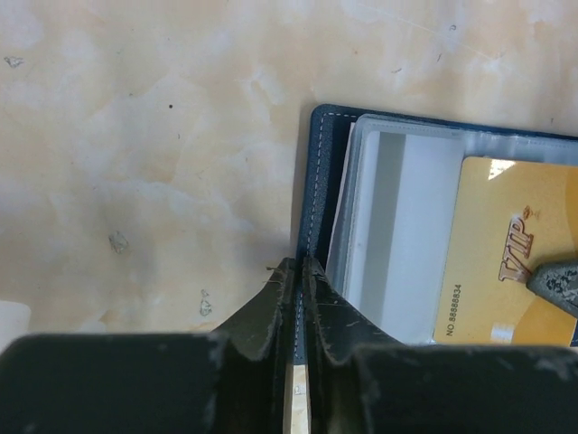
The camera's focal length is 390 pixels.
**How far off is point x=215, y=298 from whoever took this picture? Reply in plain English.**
Somewhere near 14.8cm.

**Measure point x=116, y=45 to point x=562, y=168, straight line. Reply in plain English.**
My estimate is 16.9cm.

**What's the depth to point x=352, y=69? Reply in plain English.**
14.2cm, roughly.

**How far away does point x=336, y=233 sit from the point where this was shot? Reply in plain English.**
14.9cm.

